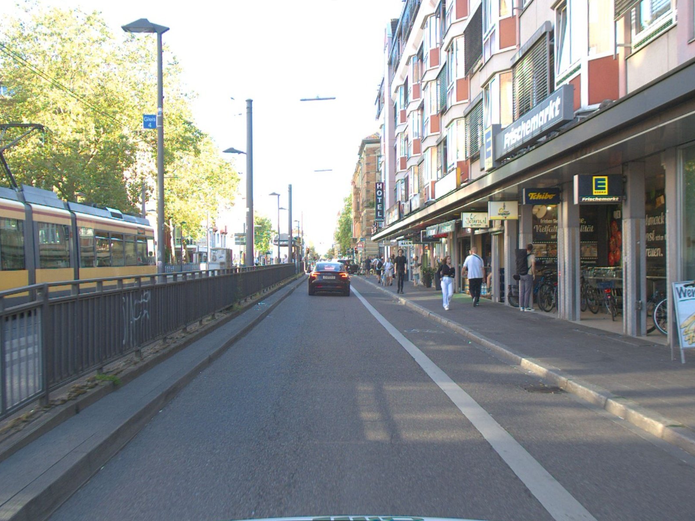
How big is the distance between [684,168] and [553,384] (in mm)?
4149

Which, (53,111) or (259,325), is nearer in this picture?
(259,325)

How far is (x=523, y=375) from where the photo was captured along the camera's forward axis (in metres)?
10.2

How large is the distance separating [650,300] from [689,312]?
130 inches

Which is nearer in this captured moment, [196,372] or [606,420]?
[606,420]

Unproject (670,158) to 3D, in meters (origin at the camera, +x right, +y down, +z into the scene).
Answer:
(5.12, -1.55, 11.23)

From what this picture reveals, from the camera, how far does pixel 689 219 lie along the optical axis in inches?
431

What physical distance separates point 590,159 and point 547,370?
408 centimetres

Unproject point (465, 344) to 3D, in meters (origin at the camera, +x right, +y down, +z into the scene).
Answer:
(2.42, 1.63, 14.44)

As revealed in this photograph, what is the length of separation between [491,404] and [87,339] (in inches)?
171

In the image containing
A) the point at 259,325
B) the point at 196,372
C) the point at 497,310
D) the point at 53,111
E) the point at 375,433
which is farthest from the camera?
the point at 53,111

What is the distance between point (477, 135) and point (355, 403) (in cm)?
1795

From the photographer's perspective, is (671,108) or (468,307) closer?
(671,108)

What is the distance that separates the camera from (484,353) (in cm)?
1275

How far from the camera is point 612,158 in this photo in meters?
11.9

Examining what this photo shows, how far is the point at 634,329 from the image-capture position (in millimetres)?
12676

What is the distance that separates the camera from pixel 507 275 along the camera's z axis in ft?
70.0

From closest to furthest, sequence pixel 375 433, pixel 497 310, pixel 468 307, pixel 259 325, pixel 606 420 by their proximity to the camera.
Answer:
pixel 375 433
pixel 606 420
pixel 259 325
pixel 497 310
pixel 468 307

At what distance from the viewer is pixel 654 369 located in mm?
9678

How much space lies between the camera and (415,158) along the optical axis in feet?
132

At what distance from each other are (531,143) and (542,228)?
23.0 ft

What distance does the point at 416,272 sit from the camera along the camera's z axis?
128 ft

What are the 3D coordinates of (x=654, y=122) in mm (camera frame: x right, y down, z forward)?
(4204, -1801, 9682)
